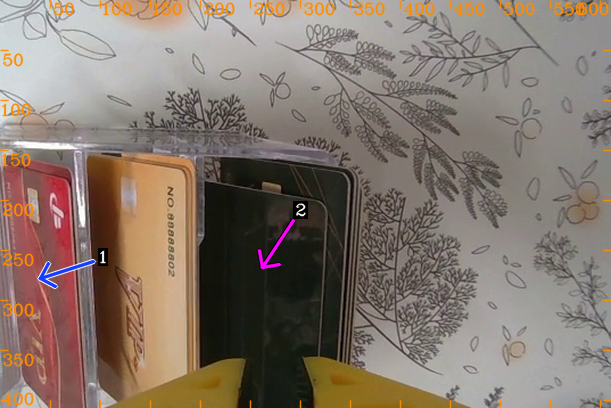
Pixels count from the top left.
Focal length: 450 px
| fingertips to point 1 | 9.5 cm |
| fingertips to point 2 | 3.1 cm |
